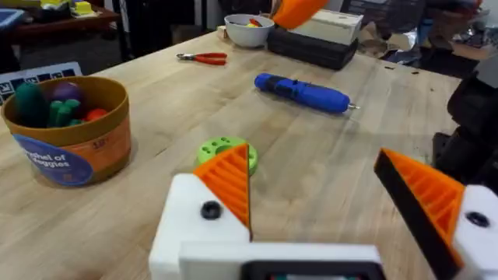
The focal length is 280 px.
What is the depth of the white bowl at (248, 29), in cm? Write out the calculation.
Real span: about 12.7 cm
Edges: (226, 31), (269, 31)
Apparent span = 269 - 226 = 43 px
Depth = focal length * real span / apparent span = 280 * 12.7 / 43 = 82.7 cm
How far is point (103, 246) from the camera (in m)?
0.308
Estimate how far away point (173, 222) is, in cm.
12.6
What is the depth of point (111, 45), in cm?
335.6
